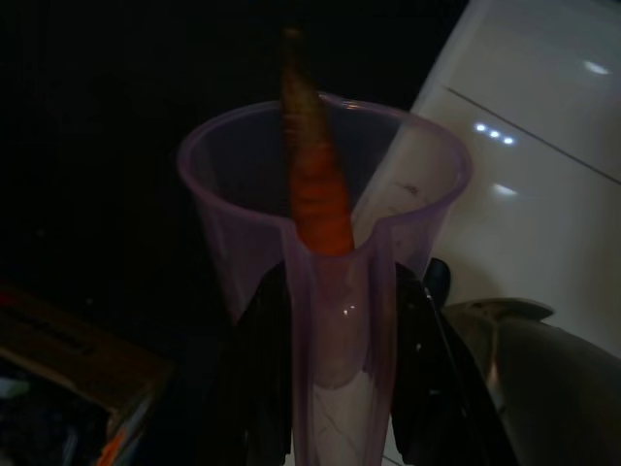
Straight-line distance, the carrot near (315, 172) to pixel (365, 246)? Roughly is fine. Straight line: 28 mm.
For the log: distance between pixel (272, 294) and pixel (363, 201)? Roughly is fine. About 98 mm.
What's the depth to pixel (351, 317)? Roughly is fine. Approximately 80 mm.
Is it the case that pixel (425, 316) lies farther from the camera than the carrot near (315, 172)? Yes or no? No.
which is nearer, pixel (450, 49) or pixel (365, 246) Pixel (365, 246) is nearer.
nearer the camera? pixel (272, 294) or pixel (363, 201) Pixel (272, 294) is nearer.
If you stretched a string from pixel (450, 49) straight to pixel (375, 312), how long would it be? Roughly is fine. 628 mm
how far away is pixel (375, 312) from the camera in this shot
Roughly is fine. About 81 mm from the camera.
